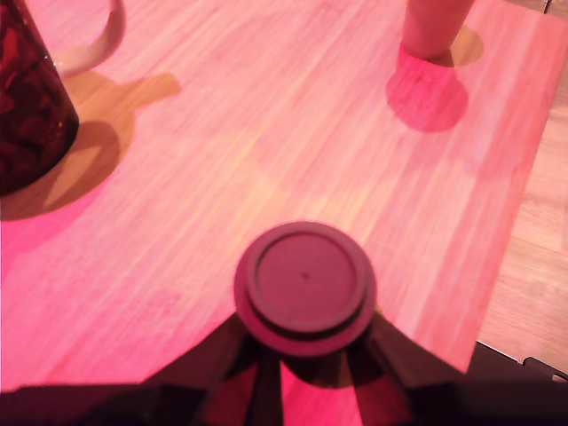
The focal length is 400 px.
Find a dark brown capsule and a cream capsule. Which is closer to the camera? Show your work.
Dark brown capsule: at (306, 284), depth ≈ 9.8 cm
Cream capsule: at (432, 27), depth ≈ 18.2 cm
Comparison: 9.8 < 18.2
Closer to the camera: dark brown capsule
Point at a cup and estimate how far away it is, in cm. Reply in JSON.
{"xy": [27, 98], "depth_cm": 13.8}
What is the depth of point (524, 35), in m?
0.21
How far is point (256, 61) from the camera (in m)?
0.20
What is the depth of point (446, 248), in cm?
14.9
